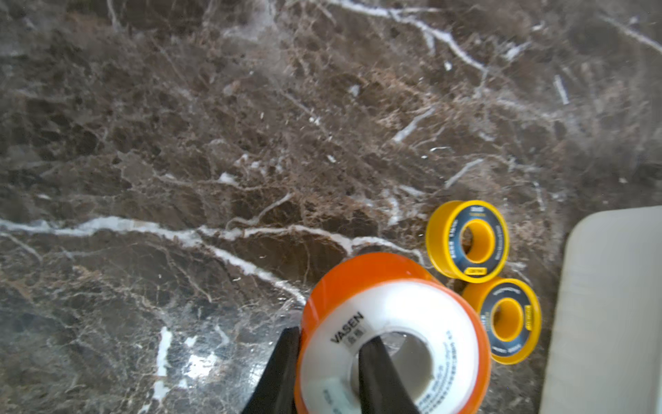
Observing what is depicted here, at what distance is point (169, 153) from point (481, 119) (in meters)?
0.23

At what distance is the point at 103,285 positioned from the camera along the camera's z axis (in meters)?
0.13

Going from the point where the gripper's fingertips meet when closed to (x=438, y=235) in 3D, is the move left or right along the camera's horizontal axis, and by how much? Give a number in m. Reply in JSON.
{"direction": "right", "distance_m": 0.077}

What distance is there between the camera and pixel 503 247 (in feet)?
0.55

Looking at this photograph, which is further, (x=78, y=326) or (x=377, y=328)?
(x=78, y=326)

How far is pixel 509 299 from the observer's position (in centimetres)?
16.9

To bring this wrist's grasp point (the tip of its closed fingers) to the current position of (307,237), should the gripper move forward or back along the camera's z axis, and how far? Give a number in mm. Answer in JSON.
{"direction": "forward", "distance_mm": 61}

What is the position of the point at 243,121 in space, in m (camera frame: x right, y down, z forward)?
(-0.055, -0.051, 0.151)

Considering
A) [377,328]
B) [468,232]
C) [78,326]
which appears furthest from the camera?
[468,232]

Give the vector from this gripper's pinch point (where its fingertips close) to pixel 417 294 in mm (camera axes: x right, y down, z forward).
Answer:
(31, -22, -15)

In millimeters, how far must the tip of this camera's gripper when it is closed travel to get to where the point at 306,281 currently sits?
62

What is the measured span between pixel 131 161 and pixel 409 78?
195 mm

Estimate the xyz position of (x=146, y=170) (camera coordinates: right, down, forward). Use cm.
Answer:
(-10.8, -2.0, 13.8)

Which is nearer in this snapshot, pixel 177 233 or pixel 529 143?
pixel 177 233

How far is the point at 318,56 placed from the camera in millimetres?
163

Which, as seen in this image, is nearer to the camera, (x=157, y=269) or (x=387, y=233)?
(x=157, y=269)

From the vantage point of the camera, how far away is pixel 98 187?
5.22 inches

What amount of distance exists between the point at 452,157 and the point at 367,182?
0.245 feet

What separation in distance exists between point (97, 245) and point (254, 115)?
115 mm

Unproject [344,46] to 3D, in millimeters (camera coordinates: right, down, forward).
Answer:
(11, -108, 168)

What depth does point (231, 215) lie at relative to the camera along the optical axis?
147mm

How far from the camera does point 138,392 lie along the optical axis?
0.13 m

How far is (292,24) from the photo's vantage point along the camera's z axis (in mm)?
160

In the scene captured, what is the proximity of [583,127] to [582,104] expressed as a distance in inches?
0.80

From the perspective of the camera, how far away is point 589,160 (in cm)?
21.4

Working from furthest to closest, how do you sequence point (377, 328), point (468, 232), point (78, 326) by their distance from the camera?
point (468, 232) → point (78, 326) → point (377, 328)

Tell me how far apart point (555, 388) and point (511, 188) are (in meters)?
0.15
